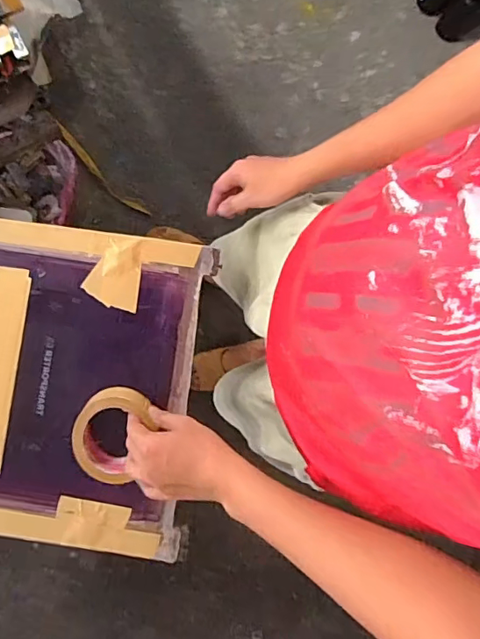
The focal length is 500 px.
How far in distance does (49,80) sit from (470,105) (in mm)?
1190

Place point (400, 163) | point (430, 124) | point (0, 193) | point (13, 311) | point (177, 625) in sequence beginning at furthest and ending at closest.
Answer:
point (177, 625) → point (0, 193) → point (13, 311) → point (430, 124) → point (400, 163)

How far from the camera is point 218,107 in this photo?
1.415 m

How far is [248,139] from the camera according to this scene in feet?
4.715

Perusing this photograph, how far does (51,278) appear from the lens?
62.0 centimetres

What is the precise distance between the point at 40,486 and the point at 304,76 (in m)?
1.317

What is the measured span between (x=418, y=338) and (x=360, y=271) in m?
0.061

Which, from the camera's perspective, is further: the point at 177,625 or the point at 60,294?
the point at 177,625

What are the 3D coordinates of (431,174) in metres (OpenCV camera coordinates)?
(0.115, -0.096, 0.338)

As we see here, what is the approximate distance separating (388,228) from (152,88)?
1245 millimetres

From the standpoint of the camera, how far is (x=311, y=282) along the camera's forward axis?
0.400 m

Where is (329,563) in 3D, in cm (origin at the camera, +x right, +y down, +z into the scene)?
(6.0, 18.6, 45.9)

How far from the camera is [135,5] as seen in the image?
52.75 inches

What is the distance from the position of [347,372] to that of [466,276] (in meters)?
0.104

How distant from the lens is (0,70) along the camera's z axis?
492 mm

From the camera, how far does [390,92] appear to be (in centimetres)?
147.9

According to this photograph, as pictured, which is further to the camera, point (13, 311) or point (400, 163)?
point (13, 311)

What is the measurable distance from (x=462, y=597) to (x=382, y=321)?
21.5 cm

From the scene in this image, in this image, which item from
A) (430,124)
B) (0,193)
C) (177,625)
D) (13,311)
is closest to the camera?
(430,124)

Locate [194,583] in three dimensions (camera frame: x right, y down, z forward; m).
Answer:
(-0.144, 0.656, 1.405)

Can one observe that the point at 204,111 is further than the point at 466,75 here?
Yes

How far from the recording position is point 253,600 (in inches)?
56.25

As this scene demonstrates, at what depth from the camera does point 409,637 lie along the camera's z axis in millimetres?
418
